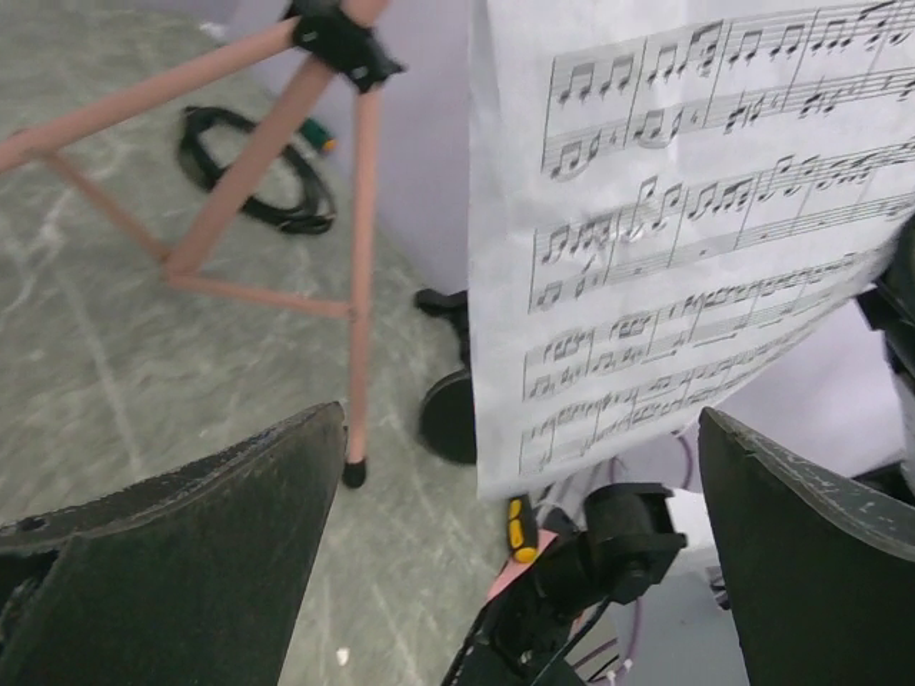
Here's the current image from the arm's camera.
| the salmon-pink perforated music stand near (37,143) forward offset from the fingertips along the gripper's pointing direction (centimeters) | 19 |
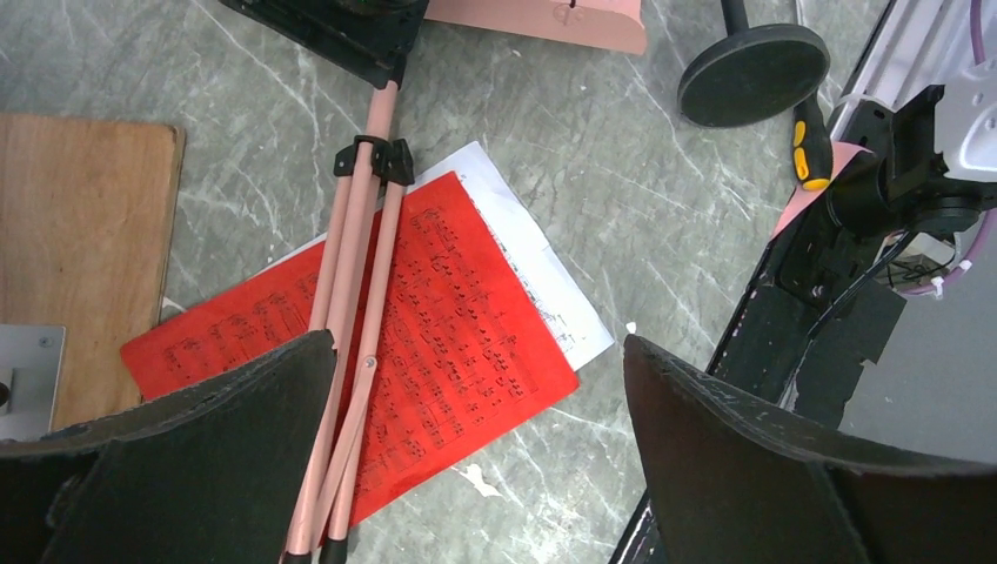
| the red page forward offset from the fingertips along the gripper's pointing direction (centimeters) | 12 |
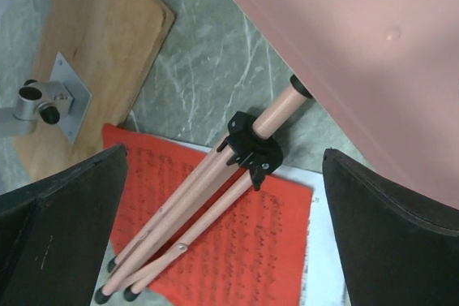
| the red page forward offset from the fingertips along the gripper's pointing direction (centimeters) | 3 |
